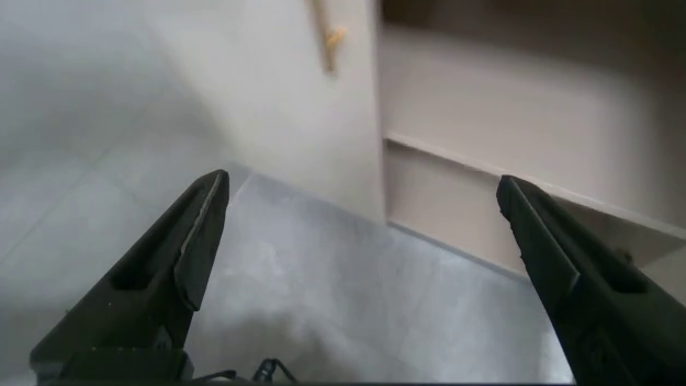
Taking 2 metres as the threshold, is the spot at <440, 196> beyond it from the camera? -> no
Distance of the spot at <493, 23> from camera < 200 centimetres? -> yes
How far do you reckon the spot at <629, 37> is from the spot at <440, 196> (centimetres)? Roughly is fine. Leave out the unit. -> 41
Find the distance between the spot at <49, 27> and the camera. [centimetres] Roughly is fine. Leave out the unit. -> 49
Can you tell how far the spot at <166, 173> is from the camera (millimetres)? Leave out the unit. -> 763
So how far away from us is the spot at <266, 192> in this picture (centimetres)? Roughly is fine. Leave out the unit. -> 99
